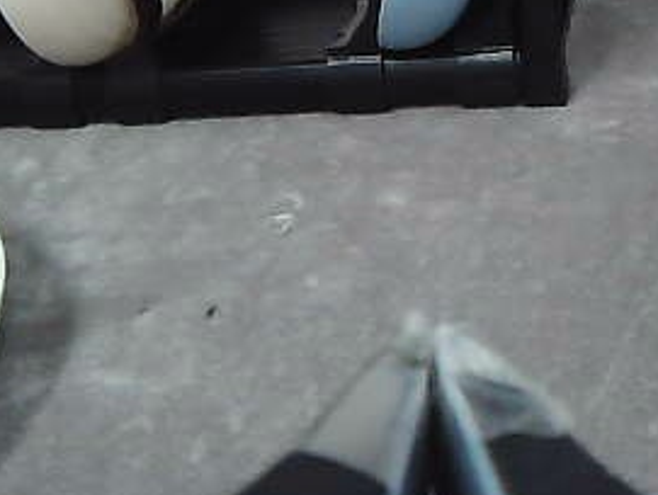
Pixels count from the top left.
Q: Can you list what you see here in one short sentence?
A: I see a black rack with a whitish rounded item and a blue one, a grey surface, part of a pale-rimmed object at the left edge, and the gripper's jaws.
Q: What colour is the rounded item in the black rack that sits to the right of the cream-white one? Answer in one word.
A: Blue
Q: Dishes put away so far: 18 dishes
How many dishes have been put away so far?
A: 18 dishes
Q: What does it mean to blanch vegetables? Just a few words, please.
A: Boil briefly, then chill in ice water
Q: How far is the spot at [634, 345] located from the rack near [273, 47]? Tell me briefly.
A: That's roughly 23.6 cm.
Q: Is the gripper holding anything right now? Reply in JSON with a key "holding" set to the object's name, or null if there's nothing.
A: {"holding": null}
Q: Of the rack near [273, 47] and the spot at [137, 277], which lies nearer to the camera? Tell me briefly.
A: the spot at [137, 277]
